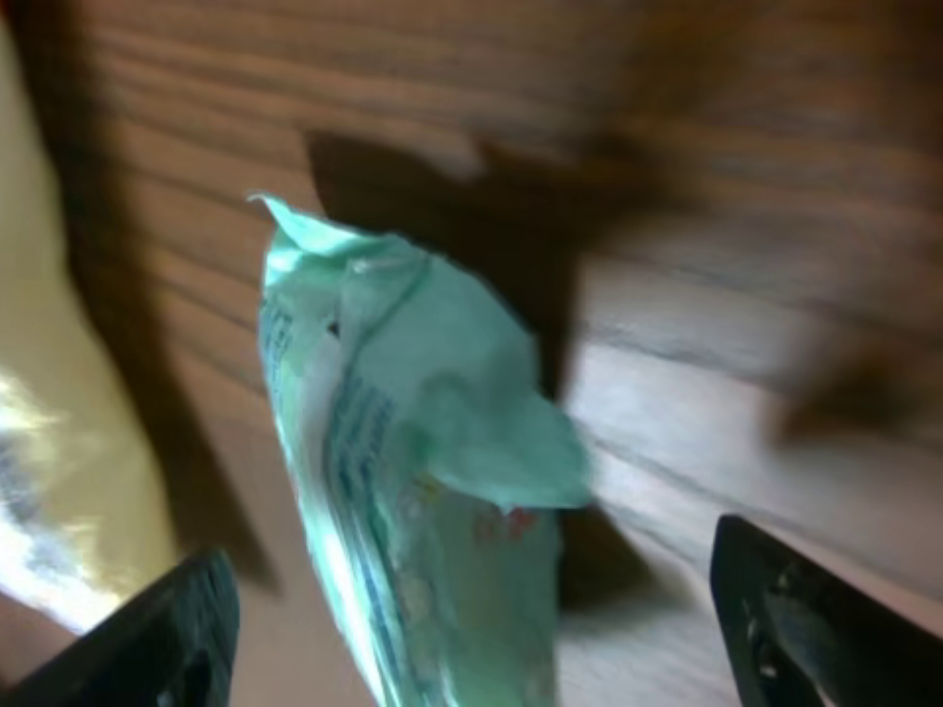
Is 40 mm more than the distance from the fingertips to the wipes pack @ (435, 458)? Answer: Yes.
